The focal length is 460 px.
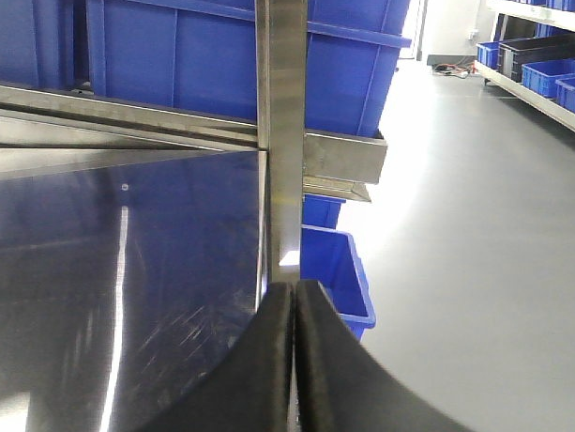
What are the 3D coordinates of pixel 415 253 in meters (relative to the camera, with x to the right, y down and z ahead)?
(0.507, 0.147, 1.849)

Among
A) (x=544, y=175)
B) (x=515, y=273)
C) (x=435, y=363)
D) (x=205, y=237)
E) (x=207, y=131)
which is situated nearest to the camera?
(x=205, y=237)

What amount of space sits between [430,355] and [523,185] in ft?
4.781

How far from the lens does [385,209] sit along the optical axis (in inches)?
85.52

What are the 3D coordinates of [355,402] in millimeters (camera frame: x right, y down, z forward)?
(10, 26, 67)

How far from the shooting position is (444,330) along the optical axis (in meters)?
1.467

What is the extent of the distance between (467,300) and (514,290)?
7.60 inches

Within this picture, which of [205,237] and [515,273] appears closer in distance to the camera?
[205,237]

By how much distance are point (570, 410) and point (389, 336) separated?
49.1 centimetres

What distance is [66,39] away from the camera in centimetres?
68.2

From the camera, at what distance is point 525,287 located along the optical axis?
1665 millimetres

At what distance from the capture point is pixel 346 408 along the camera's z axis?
6.5cm

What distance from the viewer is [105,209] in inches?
19.08

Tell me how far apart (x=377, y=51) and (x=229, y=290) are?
0.460m

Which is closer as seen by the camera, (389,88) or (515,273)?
(389,88)

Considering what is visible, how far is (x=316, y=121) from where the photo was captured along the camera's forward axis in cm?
72.2

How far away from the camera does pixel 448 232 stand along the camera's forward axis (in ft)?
6.570

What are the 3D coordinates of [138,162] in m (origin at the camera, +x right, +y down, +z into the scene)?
(-0.192, -0.070, 0.600)

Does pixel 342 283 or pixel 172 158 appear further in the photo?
pixel 342 283

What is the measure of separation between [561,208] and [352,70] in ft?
6.373

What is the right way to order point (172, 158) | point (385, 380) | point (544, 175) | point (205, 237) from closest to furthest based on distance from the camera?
point (385, 380) → point (205, 237) → point (172, 158) → point (544, 175)

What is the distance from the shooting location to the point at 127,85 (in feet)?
2.289

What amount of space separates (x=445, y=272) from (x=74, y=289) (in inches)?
61.85
